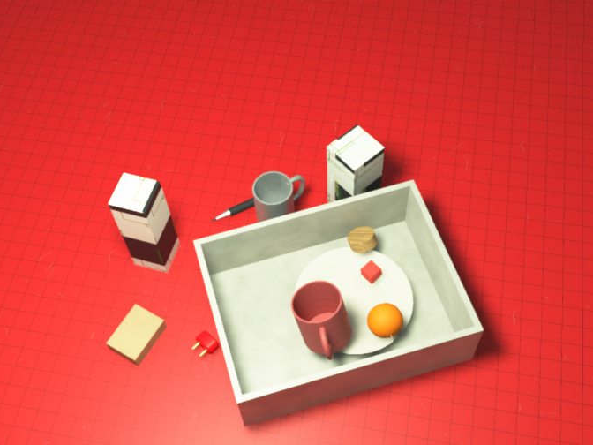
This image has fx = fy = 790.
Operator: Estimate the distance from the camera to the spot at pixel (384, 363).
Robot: The depth is 1.25 m.
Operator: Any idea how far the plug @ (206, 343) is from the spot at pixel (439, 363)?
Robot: They're about 0.39 m apart.
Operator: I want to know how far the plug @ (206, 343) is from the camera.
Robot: The camera is 1.36 m from the plug @ (206, 343).
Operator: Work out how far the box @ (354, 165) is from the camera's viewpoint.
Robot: It's roughly 1.36 m from the lens.
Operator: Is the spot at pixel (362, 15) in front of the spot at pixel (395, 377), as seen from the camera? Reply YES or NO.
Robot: NO.
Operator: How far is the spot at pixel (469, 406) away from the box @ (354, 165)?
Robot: Just about 0.44 m.
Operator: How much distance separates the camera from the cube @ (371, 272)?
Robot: Approximately 1.40 m.
